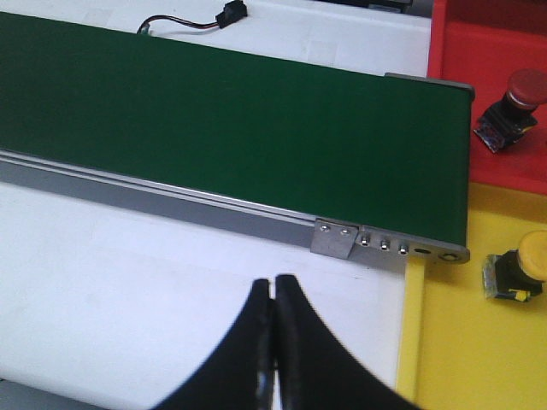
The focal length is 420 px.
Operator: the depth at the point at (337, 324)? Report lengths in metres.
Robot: 0.348 m
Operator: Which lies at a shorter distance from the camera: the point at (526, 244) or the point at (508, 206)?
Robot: the point at (526, 244)
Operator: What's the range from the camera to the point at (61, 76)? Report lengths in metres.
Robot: 0.389 m
